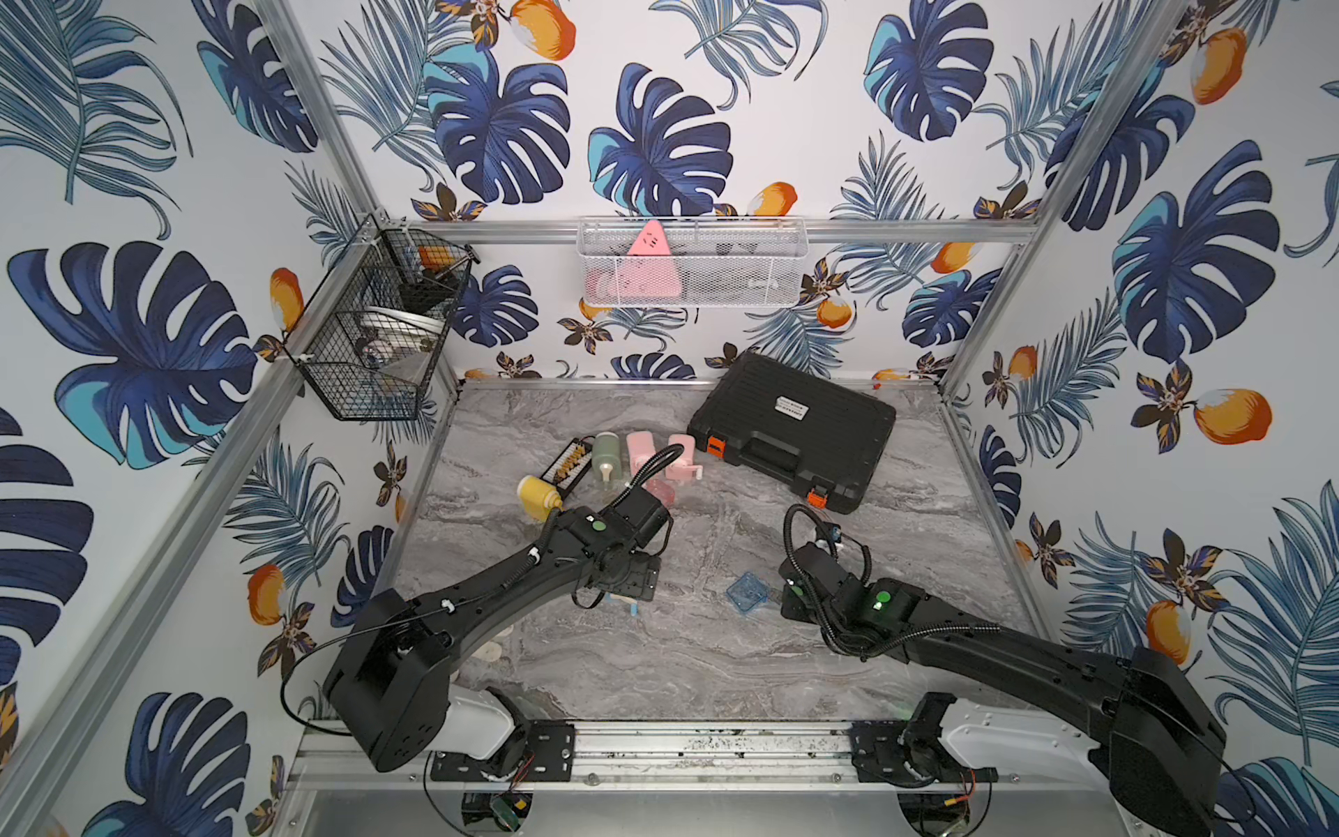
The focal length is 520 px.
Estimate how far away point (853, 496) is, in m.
0.972
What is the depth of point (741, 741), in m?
0.774
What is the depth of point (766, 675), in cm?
83.6
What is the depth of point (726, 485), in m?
1.063
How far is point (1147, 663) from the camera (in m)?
0.445
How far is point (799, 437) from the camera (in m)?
1.052
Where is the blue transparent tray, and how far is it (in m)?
(746, 591), 0.921 m
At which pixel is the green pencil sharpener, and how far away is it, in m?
(608, 465), 1.019 m
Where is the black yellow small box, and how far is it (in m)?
(570, 466), 1.073 m
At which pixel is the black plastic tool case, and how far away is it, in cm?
(842, 439), 104.9 cm
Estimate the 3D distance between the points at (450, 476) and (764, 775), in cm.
79.4
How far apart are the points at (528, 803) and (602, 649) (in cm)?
22.6
